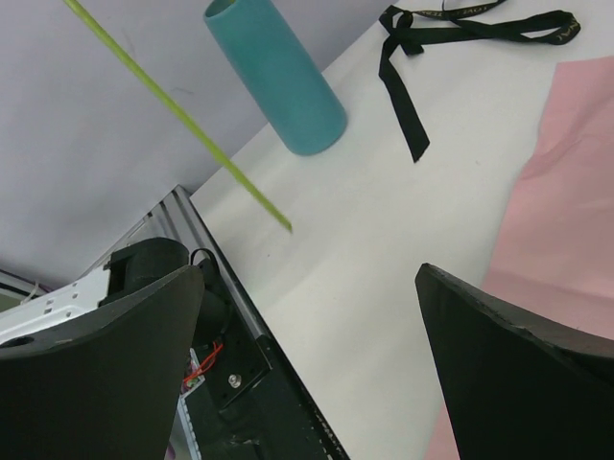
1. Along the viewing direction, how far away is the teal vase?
Approx. 0.439m
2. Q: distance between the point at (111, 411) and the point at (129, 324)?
Approx. 0.020m
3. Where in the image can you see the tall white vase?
Not in the image
